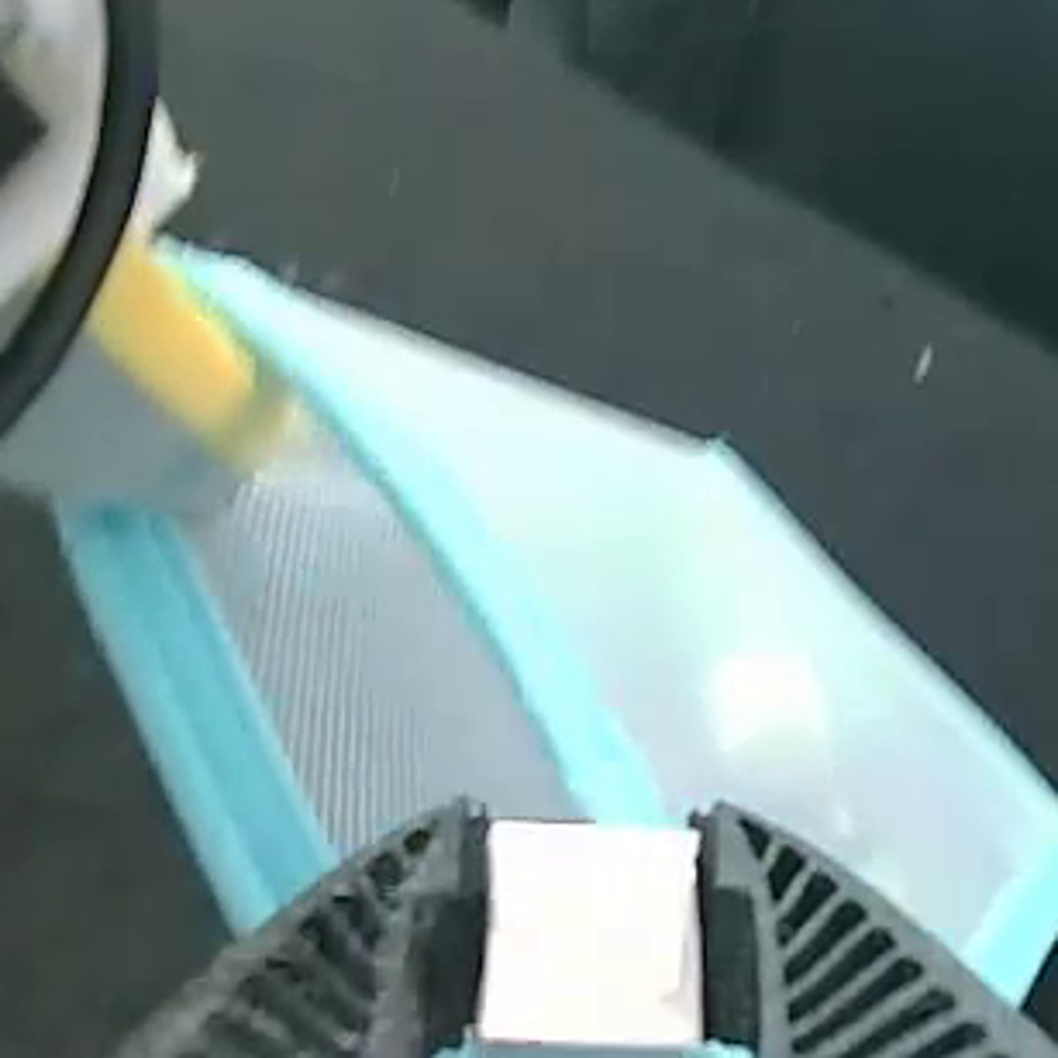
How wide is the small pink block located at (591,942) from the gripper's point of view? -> 17 mm
